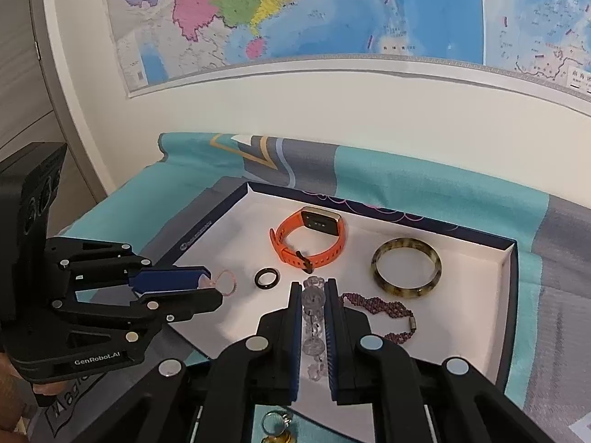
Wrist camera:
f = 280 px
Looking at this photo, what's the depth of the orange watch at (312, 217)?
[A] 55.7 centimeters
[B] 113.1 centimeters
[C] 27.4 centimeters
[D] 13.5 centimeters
[C] 27.4 centimeters
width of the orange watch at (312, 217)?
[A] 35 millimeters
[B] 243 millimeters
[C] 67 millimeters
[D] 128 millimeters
[C] 67 millimeters
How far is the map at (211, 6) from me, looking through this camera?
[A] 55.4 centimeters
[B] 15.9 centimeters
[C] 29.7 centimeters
[C] 29.7 centimeters
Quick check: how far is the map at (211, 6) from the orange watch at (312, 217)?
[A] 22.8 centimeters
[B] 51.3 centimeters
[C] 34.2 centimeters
[C] 34.2 centimeters
